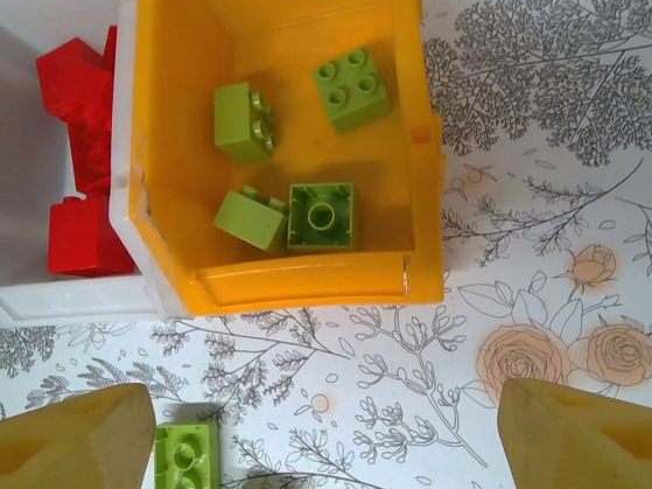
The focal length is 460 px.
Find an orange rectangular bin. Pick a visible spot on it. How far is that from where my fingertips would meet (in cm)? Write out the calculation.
Where the fingertips would meet: at (326, 402), depth ≈ 9.3 cm
Orange rectangular bin: at (172, 124), depth ≈ 20.3 cm
Forward = object depth - fingertip depth = 20.3 - 9.3 = 11.0 cm
Right of the fingertips ≈ -6.8 cm
Down from the fingertips ≈ -8.2 cm
Straight-line distance = sqrt(forward^2 + right^2 + down^2) = sqrt(11.0^2 + (-6.8)^2 + (-8.2)^2) = 15.3 cm
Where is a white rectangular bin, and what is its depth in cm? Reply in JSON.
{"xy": [2, 124], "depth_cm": 25.4}
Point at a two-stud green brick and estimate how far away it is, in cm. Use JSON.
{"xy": [187, 462], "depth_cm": 23.1}
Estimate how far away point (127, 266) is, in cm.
26.0
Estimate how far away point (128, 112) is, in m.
0.194
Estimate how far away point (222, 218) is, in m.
0.219
